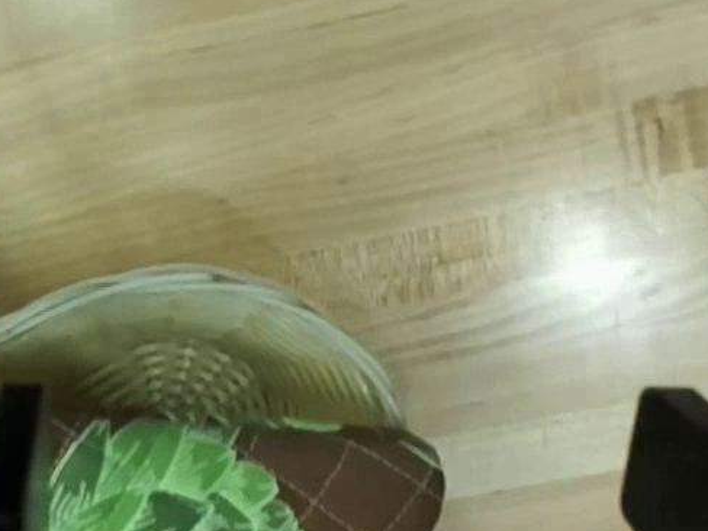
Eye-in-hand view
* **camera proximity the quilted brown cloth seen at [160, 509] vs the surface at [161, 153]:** quilted brown cloth seen at [160, 509]
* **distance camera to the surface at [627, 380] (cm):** 40.1
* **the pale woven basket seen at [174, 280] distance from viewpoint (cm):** 30.4
